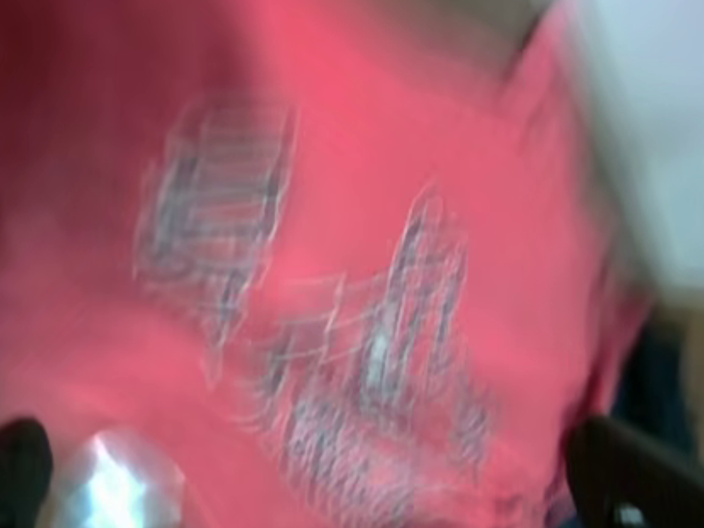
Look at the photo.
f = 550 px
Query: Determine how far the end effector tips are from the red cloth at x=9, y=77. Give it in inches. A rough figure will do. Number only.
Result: 5
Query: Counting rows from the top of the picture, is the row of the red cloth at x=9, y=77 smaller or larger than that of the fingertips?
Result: smaller
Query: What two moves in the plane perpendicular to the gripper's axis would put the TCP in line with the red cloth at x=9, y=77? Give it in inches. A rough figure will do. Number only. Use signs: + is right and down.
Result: (-3, -2)
